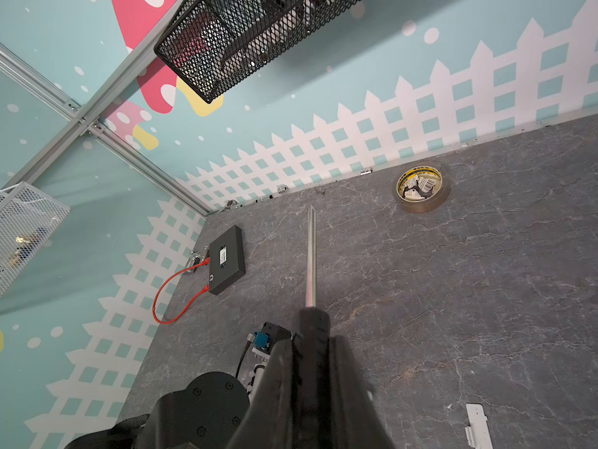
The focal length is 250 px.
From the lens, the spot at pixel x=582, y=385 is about 0.256 meters away.
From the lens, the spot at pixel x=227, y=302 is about 0.629 meters away.
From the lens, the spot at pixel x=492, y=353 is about 0.309 meters away.
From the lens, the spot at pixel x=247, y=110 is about 0.577 meters away.
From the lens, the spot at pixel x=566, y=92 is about 0.403 meters away.
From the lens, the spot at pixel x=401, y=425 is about 0.324 meters away.
